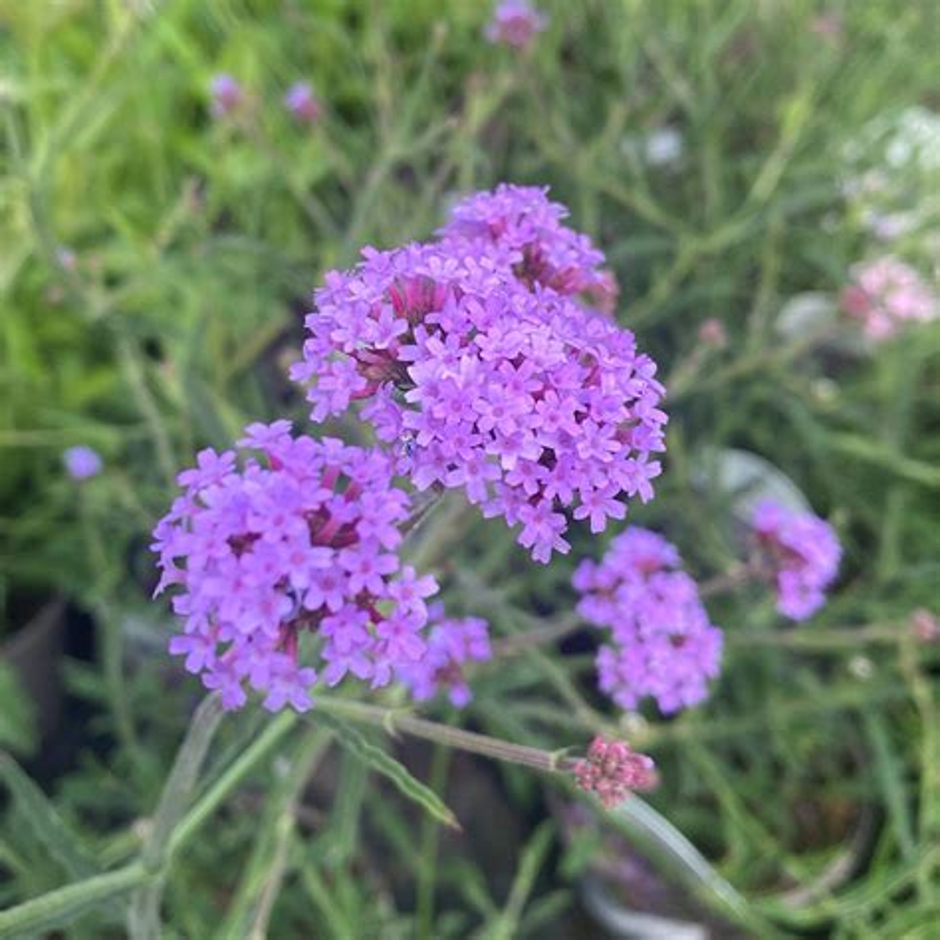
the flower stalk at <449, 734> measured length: 0.039 m
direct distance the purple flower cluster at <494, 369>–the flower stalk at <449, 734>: 0.059 m
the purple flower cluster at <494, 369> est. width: 0.039 m
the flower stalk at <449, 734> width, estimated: 0.003 m
